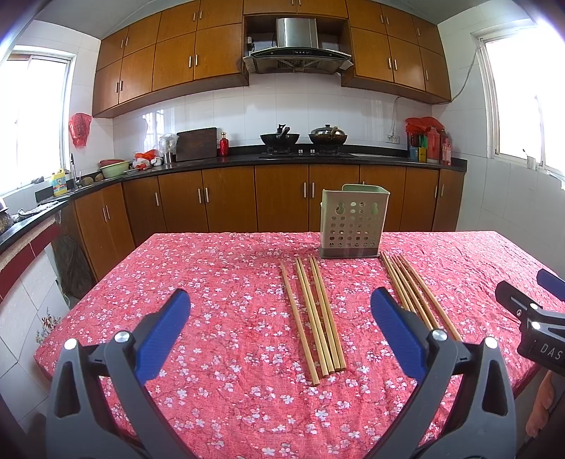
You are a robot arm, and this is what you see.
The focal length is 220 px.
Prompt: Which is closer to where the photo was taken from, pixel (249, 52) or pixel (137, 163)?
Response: pixel (249, 52)

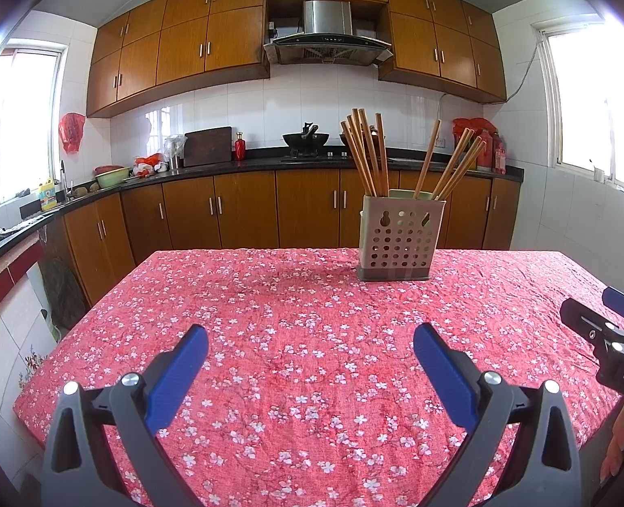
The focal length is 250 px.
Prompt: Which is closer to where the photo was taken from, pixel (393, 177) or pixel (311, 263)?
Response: pixel (311, 263)

